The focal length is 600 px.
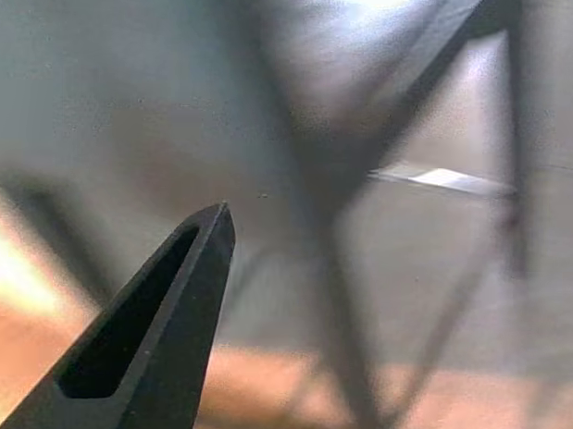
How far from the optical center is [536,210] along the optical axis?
98.8 cm

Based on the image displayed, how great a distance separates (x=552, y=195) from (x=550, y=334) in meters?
0.289

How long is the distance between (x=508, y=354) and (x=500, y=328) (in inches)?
1.79

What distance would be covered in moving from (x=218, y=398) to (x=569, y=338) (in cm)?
52.6

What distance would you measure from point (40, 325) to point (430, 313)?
0.663 meters

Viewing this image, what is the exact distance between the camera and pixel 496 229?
98.2 centimetres

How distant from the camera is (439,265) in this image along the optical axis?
37.85 inches

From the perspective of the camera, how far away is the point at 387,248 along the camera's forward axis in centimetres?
101.9

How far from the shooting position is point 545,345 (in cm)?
81.3

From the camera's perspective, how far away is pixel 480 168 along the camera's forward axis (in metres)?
1.089

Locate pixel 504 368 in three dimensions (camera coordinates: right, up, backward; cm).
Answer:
(31.2, -22.2, -80.8)

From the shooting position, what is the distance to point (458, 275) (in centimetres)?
93.9

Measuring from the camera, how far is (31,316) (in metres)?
1.131

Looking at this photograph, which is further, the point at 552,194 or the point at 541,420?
the point at 552,194

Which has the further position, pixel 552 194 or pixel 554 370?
pixel 552 194

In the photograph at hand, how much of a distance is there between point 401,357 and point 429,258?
0.625 feet

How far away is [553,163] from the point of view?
3.447 ft

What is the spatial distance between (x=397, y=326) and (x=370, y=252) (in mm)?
160

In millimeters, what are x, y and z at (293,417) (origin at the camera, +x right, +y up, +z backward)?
(14, -290, -855)

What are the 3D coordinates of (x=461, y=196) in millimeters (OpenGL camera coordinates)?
(320, 33, -1055)
